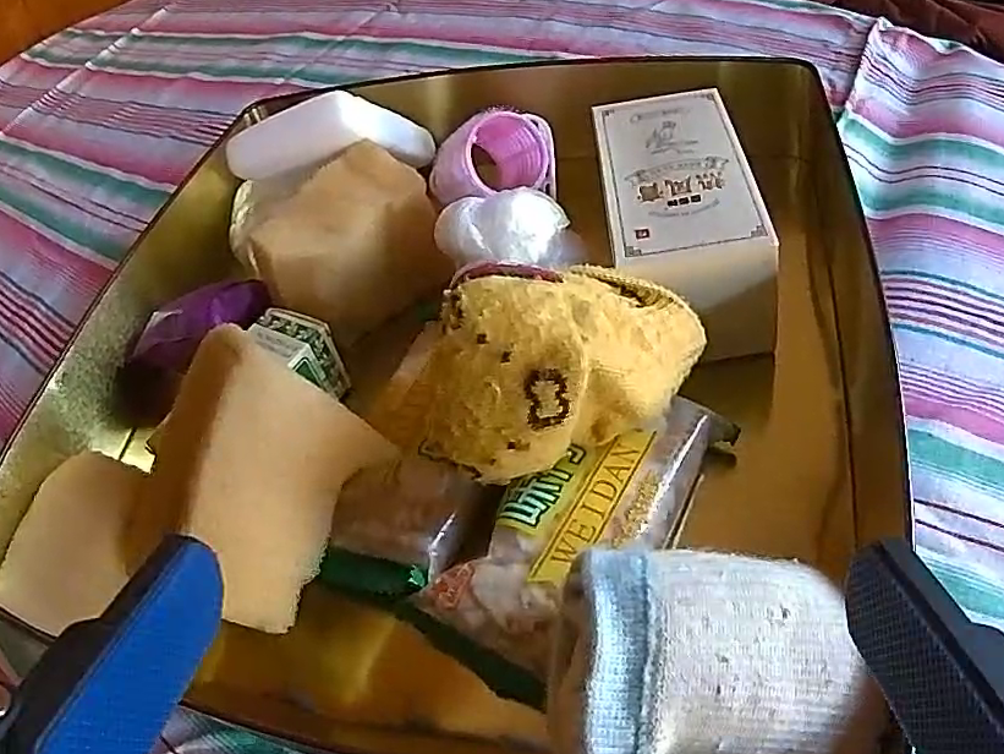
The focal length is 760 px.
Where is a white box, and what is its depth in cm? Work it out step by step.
Location: (682, 197)
Opposite edges: (608, 236), (769, 217)
Size in pixels = √((769 − 608)² + (236 − 217)²) = 162 px
Physical size ≈ 5.2 cm
Depth = focal length × physical size ÷ size in pixels = 760 × 5.2 ÷ 162 = 24.4 cm
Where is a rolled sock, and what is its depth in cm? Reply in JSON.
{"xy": [707, 667], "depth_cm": 13.3}
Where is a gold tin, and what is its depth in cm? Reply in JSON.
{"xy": [873, 343], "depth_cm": 19.8}
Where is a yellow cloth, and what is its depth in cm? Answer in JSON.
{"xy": [561, 367], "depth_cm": 17.7}
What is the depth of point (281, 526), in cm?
18.4
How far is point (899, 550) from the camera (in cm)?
9.7
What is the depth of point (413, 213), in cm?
27.2
